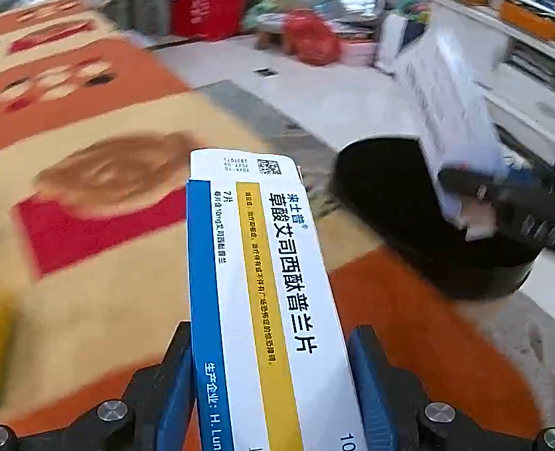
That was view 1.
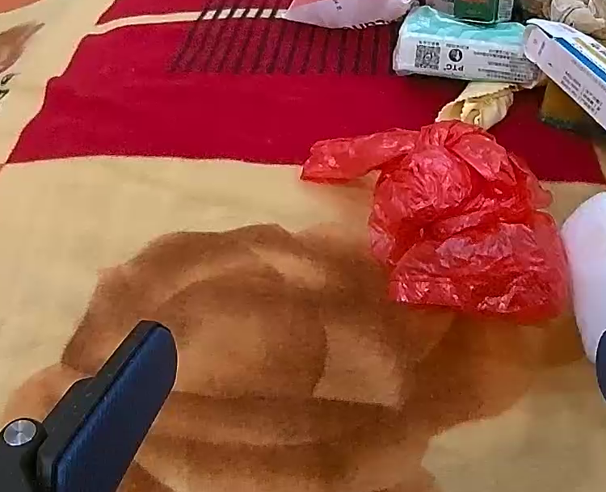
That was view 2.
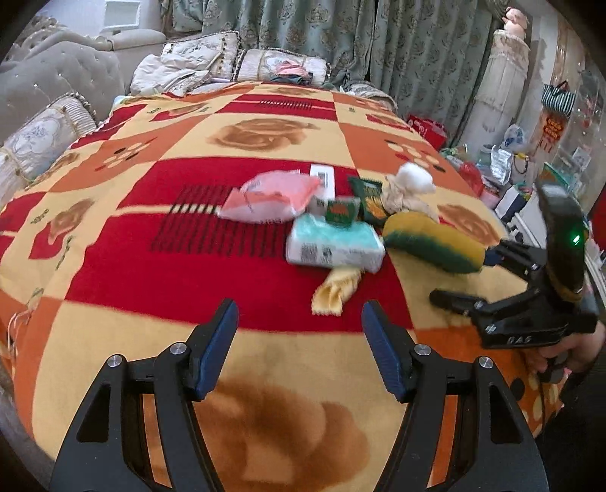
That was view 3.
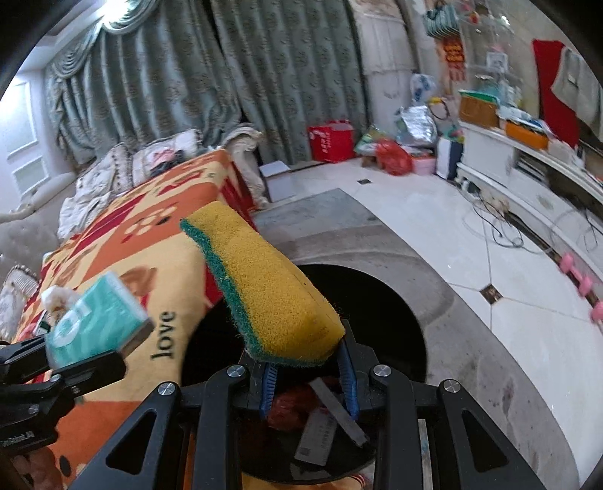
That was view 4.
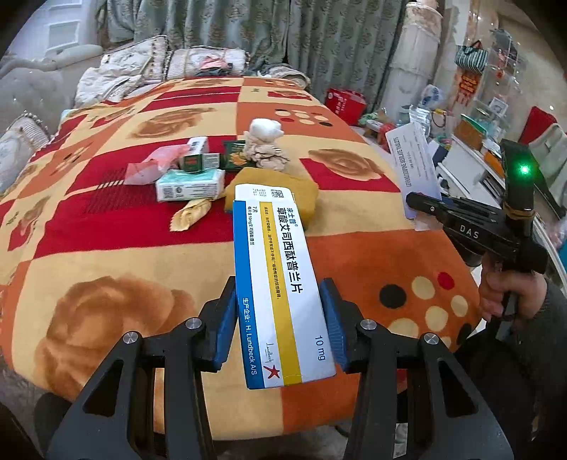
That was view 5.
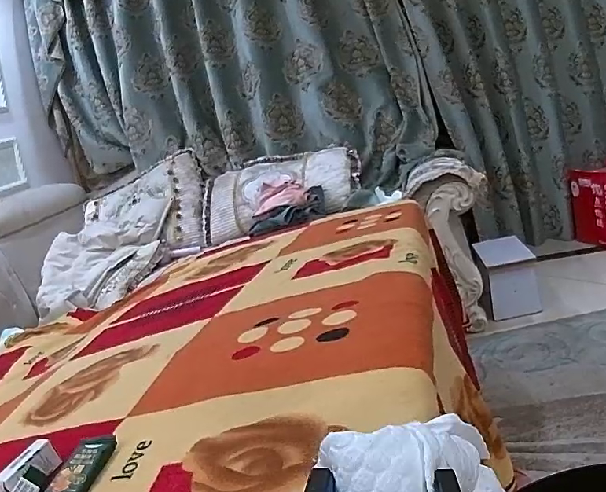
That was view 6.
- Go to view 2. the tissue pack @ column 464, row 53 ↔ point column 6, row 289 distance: 0.245 m
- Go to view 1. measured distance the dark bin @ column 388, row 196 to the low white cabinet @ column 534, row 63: 1.434 m
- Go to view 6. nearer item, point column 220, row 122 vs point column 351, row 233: point column 351, row 233
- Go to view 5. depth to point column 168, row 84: 0.744 m
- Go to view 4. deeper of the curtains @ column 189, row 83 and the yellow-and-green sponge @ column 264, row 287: the curtains
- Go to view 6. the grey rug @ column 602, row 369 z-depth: 1.035 m
